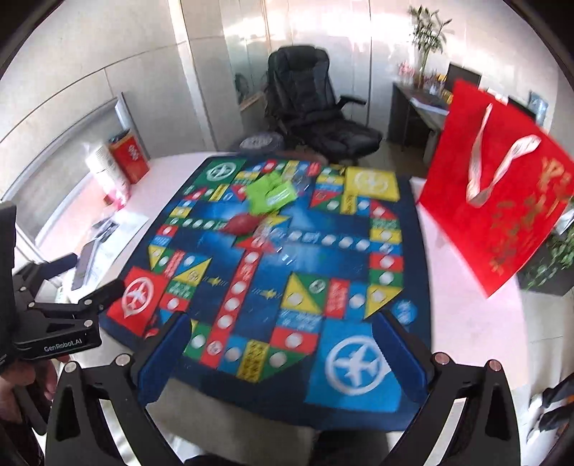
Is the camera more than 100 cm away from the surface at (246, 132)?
Yep.
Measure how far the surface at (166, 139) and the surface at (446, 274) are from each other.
The distance is about 116.3 cm.
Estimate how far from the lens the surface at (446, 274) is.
Roughly 30.9 cm from the viewpoint.
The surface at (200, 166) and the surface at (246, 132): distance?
Just about 115.8 cm.
